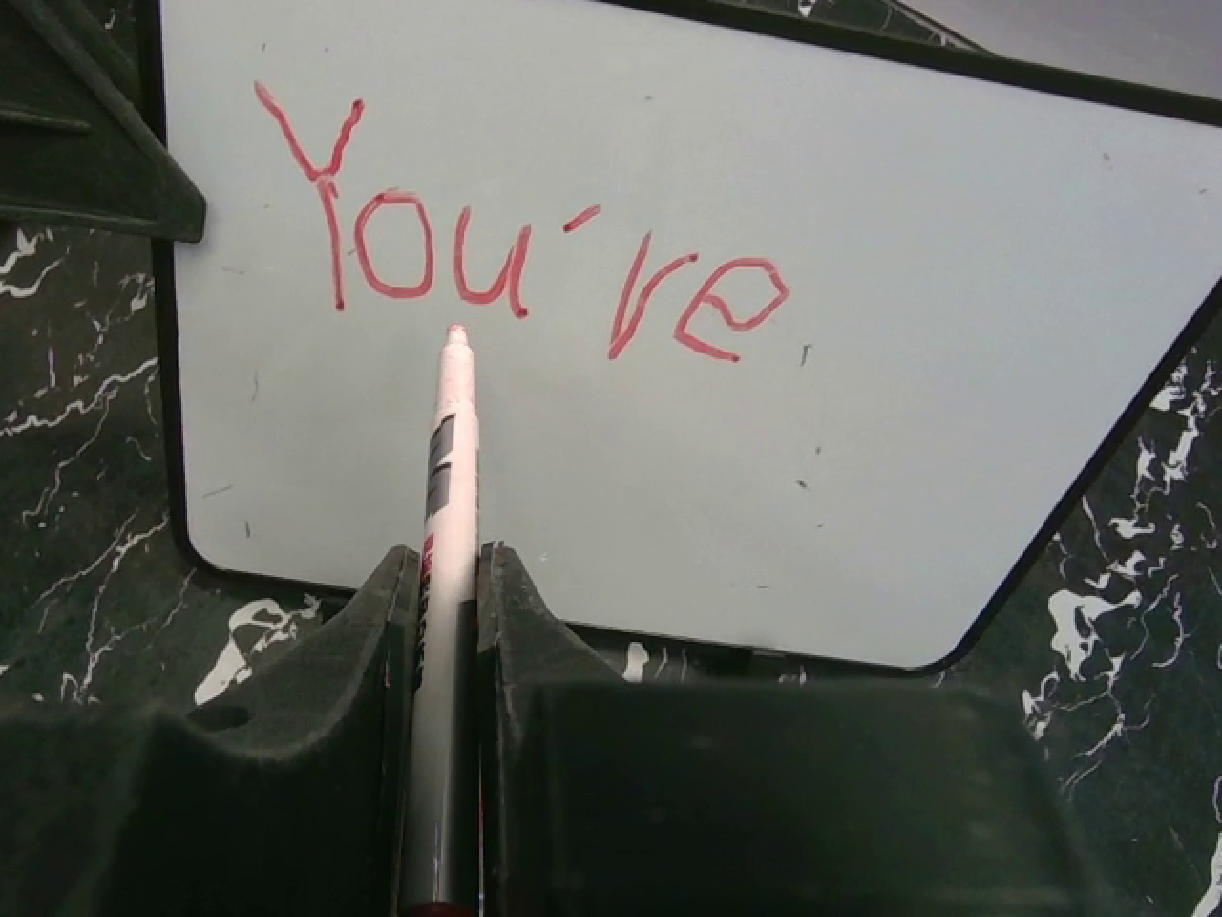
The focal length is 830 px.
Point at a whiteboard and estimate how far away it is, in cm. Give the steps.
Location: (781, 469)
Edge pixels: (172, 251), (1148, 383)
Size in the image = √((1148 - 172)² + (383 - 251)²) = 985 px
Real size ≈ 28.9 cm
Distance = focal length · real size / size in the image = 830 · 28.9 / 985 = 24.4 cm
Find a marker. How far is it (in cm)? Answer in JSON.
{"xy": [443, 782], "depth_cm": 10.2}
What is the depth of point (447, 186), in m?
0.220
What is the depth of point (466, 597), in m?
0.132
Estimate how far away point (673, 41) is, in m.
0.198
